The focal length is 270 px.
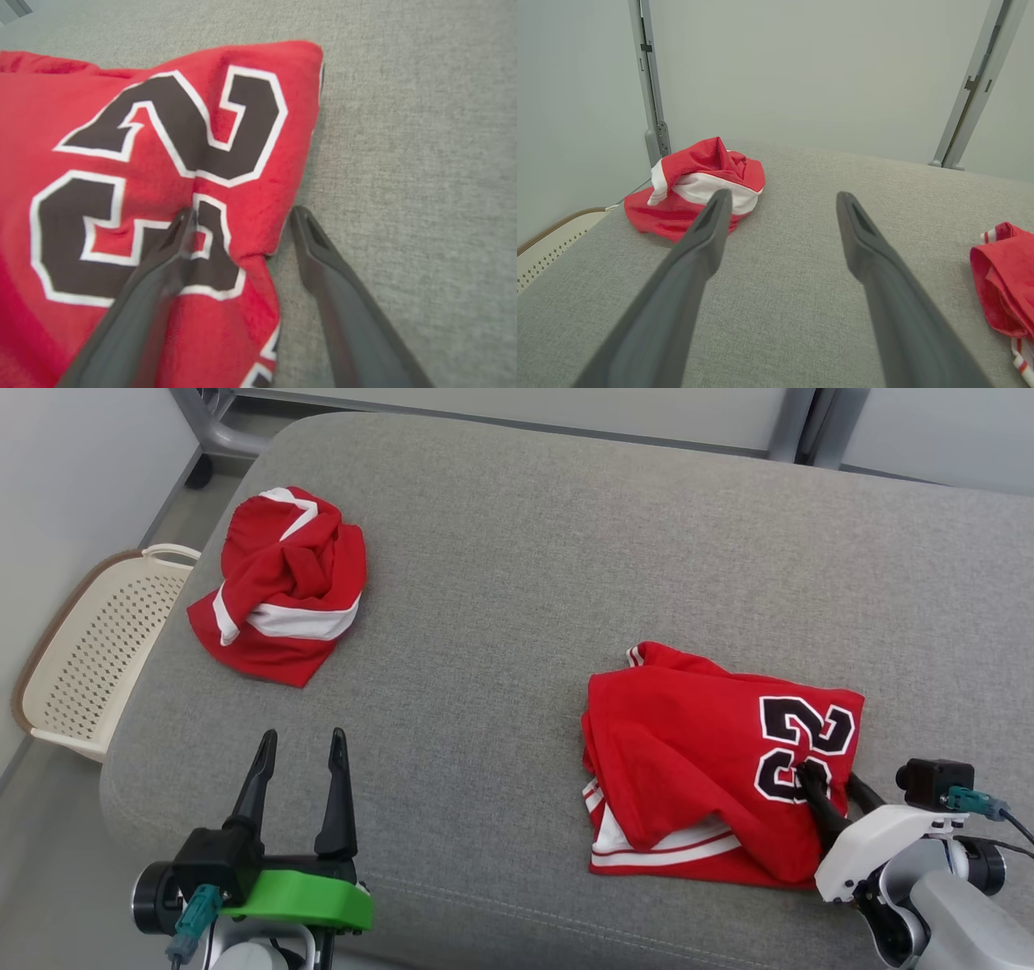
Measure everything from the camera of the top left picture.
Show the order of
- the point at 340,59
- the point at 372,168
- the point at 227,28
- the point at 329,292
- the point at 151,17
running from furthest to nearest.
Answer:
the point at 151,17
the point at 227,28
the point at 340,59
the point at 372,168
the point at 329,292

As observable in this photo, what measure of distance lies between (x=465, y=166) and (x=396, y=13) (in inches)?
3.95

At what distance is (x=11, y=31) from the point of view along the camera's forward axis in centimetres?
31.6

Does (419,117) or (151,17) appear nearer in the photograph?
(419,117)

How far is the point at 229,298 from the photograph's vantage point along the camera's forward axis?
0.276ft

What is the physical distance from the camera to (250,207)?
0.09 metres

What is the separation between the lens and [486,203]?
92mm

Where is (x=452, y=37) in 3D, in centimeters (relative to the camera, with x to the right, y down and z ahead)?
(9.3, -7.5, 13.1)

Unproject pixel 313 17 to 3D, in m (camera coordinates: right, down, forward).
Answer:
(0.033, -0.106, 0.161)

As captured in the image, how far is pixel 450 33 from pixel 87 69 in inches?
7.34

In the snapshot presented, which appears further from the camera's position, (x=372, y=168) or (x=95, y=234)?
(x=372, y=168)

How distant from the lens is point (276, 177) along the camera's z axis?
0.09 meters

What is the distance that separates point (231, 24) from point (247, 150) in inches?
5.25

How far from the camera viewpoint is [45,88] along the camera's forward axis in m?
0.11

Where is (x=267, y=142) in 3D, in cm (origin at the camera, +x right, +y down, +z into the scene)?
(0.3, -1.7, 8.8)

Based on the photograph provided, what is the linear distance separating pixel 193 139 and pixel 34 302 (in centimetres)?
7.5

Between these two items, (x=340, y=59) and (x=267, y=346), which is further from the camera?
(x=340, y=59)

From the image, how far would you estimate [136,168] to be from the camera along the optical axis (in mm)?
83

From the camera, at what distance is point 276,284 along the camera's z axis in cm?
9.3

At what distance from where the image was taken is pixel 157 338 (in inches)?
2.70

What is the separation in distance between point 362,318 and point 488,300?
44mm

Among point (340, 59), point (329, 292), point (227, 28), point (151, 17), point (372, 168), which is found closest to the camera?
point (329, 292)

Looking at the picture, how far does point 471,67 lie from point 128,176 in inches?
5.79
